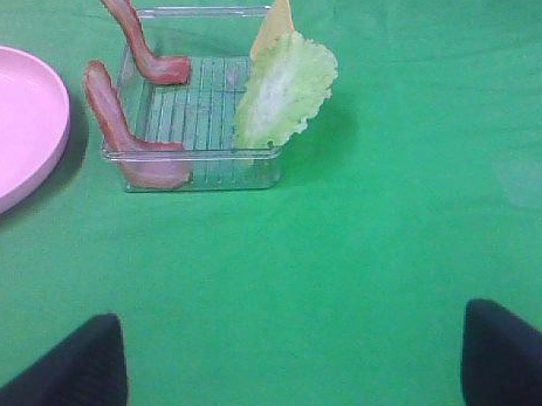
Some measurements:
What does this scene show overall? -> A wire basket sits on a green surface, holding reddish-brown, meat-like strips, a lettuce leaf and a tan, pointed piece. Part of a round pink dish shows at the left edge. The dark tips of the gripper are blurred in the bottom corners.
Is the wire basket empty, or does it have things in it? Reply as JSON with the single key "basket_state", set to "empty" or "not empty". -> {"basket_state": "not empty"}
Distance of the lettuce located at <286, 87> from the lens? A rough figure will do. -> 45 centimetres.
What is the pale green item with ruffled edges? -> A lettuce leaf
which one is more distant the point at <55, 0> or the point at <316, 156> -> The point at <55, 0>.
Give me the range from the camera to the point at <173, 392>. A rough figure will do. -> 36 centimetres.
